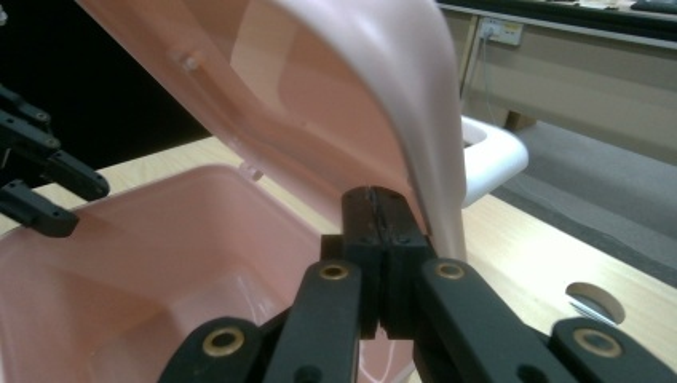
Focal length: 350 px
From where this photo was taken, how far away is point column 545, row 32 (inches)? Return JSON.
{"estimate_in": 53.0}
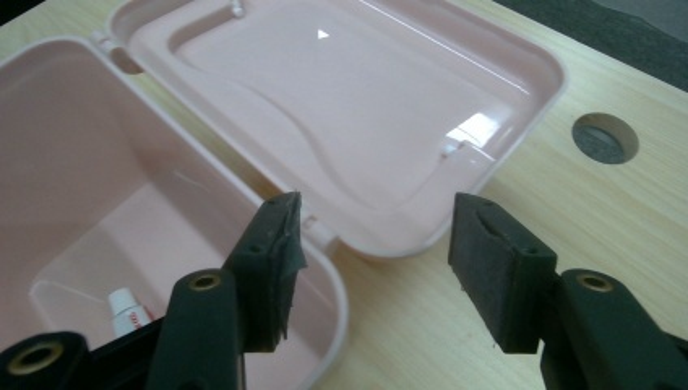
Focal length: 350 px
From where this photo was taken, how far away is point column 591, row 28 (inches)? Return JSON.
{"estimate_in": 45.5}
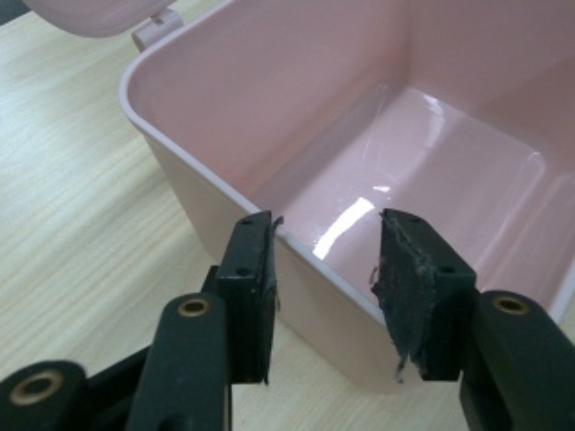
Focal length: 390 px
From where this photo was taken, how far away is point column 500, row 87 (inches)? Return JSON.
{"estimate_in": 9.8}
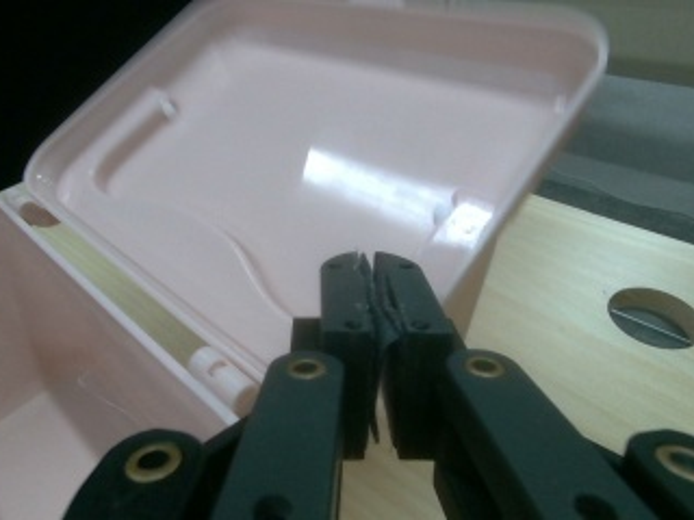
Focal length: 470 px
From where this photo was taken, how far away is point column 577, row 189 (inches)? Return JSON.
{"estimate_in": 57.6}
